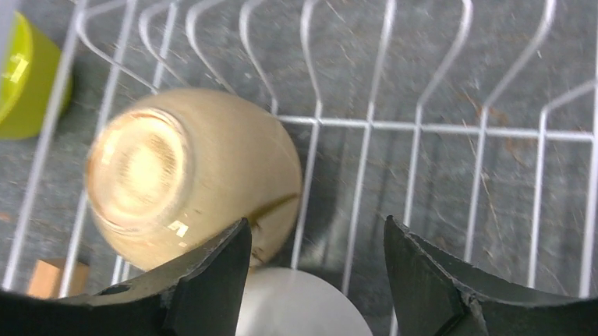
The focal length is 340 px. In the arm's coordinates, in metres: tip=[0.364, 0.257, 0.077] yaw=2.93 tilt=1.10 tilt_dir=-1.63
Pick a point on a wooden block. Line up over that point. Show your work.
Wooden block: pixel (50, 267)
Where the gripper would land: (346, 234)
Gap right in the picture ≈ -0.223 m
Gap up in the picture ≈ -0.022 m
Picture right, in the arm's axes = (cos(yaw), sin(yaw)) = (cos(2.93), sin(2.93)) = (-0.978, 0.210)
Picture up, in the arm's axes = (-sin(yaw), cos(yaw)) = (-0.210, -0.978)
Move = gap right × picture right + gap up × picture up = -0.223 × (-0.978, 0.210) + (-0.022) × (-0.210, -0.978) = (0.223, -0.025) m
New position = tip + move = (0.364, 0.257) + (0.223, -0.025) = (0.587, 0.232) m
Distance to move = √(0.223² + (-0.025)²) = 0.224 m
Lined up to begin with (within 0.02 m)? 0.224 ≥ 0.02, so no
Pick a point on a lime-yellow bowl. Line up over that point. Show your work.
Lime-yellow bowl: pixel (33, 54)
Where the gripper would land: (346, 234)
Gap right in the picture ≈ -0.233 m
Gap up in the picture ≈ 0.137 m
Picture right, in the arm's axes = (cos(yaw), sin(yaw)) = (cos(2.93), sin(2.93)) = (-0.978, 0.210)
Picture up, in the arm's axes = (-sin(yaw), cos(yaw)) = (-0.210, -0.978)
Move = gap right × picture right + gap up × picture up = -0.233 × (-0.978, 0.210) + 0.137 × (-0.210, -0.978) = (0.199, -0.183) m
New position = tip + move = (0.364, 0.257) + (0.199, -0.183) = (0.563, 0.074) m
Distance to move = √(0.199² + (-0.183)²) = 0.270 m
Lined up to begin with (within 0.02 m)? 0.270 ≥ 0.02, so no
